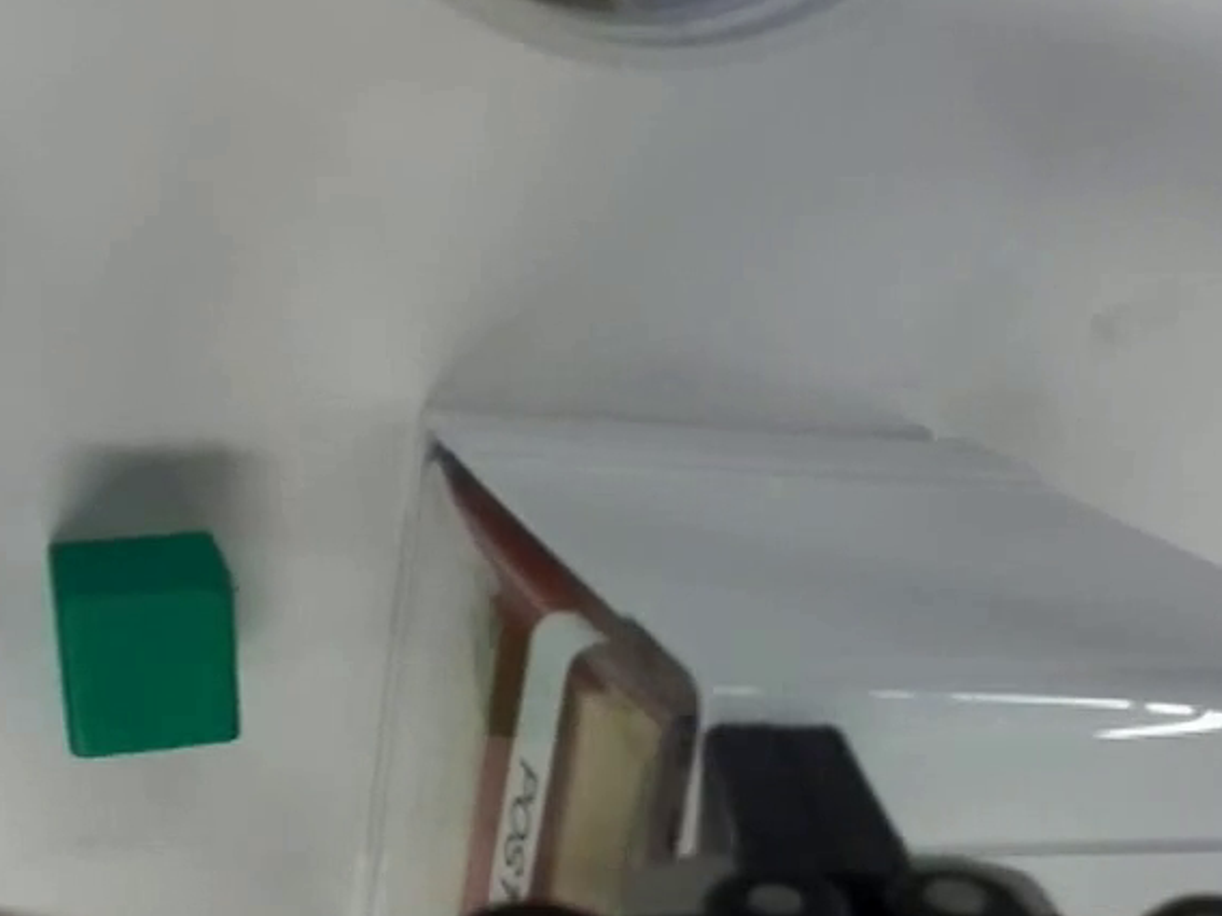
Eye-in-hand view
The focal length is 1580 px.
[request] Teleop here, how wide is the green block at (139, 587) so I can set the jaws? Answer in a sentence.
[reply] I'd estimate 0.029 meters.
